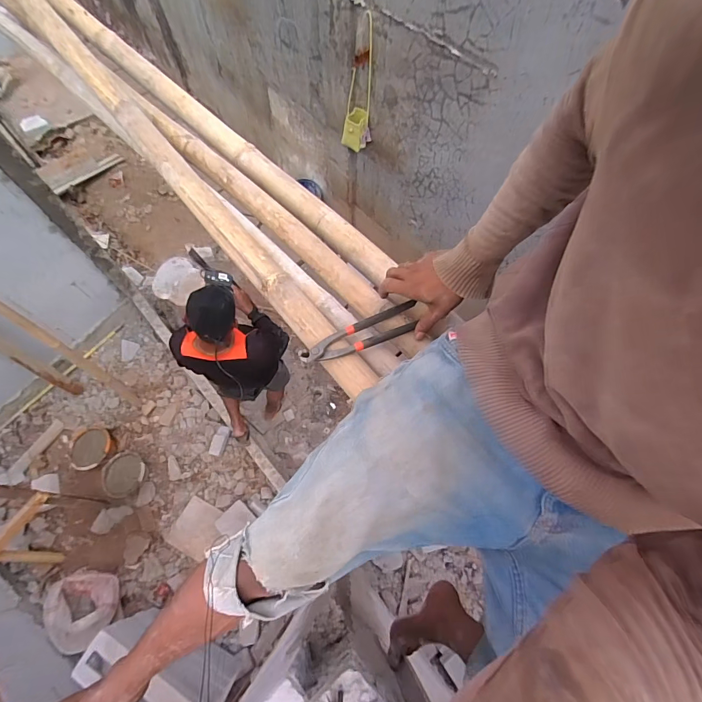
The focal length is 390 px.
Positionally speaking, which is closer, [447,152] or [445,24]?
[445,24]

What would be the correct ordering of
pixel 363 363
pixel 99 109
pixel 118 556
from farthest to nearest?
pixel 118 556, pixel 99 109, pixel 363 363

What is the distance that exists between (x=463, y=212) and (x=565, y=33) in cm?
88.2

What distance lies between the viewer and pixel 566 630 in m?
0.279

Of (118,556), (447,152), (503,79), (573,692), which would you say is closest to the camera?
(573,692)

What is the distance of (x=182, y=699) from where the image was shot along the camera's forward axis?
159.1 cm

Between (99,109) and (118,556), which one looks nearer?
(99,109)

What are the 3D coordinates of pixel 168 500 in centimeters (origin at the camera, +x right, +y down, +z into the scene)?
(-107.3, 87.8, 229.4)

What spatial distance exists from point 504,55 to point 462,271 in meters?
1.397

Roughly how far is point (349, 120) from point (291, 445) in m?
1.992

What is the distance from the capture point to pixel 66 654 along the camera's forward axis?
1.869 m

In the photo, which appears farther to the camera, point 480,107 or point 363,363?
point 480,107

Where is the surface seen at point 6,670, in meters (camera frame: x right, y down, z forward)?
(-1.497, 1.387, 1.694)

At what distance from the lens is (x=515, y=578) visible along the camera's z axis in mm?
480

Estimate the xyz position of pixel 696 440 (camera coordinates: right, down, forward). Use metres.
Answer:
(0.231, 0.060, 0.260)

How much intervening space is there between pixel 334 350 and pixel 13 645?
2.365 metres

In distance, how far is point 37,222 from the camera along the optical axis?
203.0 cm

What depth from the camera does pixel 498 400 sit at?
45.9 cm

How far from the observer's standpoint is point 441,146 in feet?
6.270

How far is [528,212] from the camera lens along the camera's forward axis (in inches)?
19.00

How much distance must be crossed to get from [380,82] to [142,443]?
244.9 centimetres

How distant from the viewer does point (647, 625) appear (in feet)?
0.904

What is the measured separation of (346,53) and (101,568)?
9.993ft
